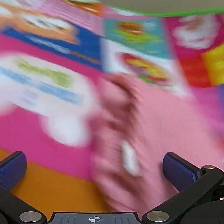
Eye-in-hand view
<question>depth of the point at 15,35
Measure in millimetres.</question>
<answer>297</answer>
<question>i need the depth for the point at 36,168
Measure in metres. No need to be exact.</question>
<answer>0.15</answer>
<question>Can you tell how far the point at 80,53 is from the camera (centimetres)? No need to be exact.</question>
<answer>35</answer>
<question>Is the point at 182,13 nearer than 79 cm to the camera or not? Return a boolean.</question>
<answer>True</answer>
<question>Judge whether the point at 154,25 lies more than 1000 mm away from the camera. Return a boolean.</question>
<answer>False</answer>
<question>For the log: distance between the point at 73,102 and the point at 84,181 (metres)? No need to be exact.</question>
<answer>0.10</answer>
